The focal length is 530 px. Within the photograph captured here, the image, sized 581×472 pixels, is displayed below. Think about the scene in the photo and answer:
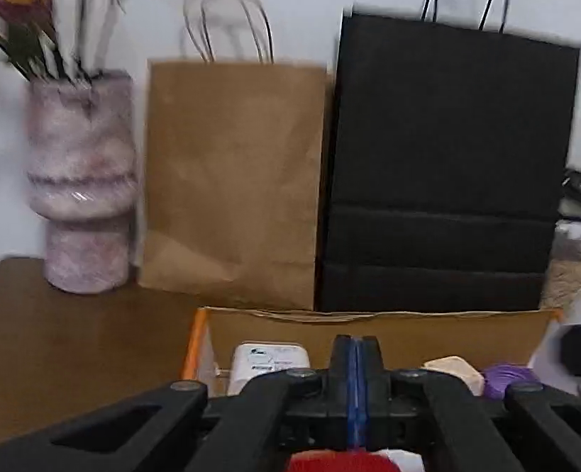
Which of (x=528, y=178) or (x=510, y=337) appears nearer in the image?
(x=510, y=337)

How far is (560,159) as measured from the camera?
0.507 m

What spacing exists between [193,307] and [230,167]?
0.158 meters

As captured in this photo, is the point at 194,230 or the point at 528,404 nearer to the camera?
the point at 528,404

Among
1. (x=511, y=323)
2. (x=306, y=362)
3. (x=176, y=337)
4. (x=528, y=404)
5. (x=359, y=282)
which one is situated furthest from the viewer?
(x=359, y=282)

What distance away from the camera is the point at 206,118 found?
1.857ft

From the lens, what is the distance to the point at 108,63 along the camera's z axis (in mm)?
593

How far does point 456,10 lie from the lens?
560 millimetres

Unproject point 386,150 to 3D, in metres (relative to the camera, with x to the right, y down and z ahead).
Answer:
(0.095, -0.085, 0.518)

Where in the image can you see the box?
(207, 336)

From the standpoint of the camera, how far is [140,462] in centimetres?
7.0

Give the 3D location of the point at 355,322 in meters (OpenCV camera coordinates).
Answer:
(0.055, 0.074, 0.447)

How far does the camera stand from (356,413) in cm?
9.6

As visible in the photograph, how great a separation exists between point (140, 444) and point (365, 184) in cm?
47.2

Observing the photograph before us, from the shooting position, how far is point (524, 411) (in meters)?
0.082

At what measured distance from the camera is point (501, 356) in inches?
18.41

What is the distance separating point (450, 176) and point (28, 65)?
45.8 centimetres

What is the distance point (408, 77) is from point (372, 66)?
0.038 metres
